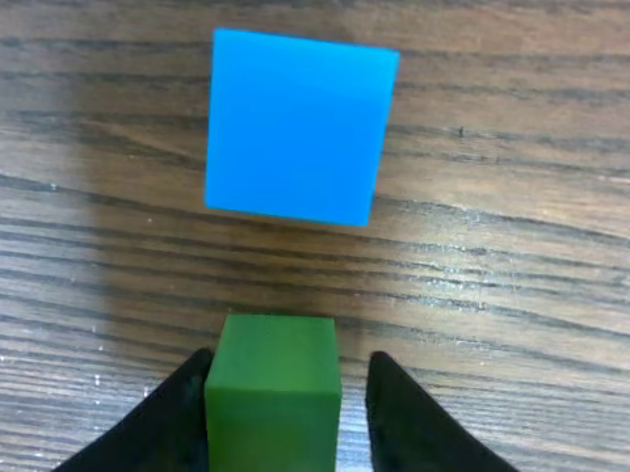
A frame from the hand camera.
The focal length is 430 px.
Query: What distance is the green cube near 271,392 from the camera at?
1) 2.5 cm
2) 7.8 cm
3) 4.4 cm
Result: 2) 7.8 cm
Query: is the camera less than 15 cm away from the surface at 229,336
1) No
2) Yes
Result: 2) Yes
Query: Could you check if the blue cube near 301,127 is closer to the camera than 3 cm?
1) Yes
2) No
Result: 2) No
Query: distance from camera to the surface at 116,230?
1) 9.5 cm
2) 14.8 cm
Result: 1) 9.5 cm
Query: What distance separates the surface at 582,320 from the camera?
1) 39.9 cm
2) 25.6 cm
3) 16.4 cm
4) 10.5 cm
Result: 4) 10.5 cm
